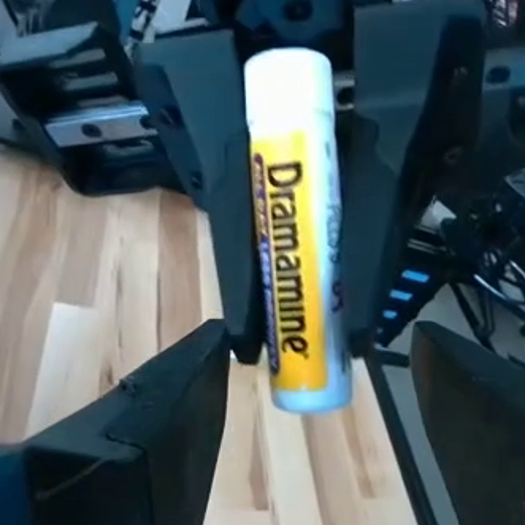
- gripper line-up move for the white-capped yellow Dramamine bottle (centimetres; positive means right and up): -0.8, 2.5
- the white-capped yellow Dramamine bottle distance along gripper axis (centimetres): 0.6
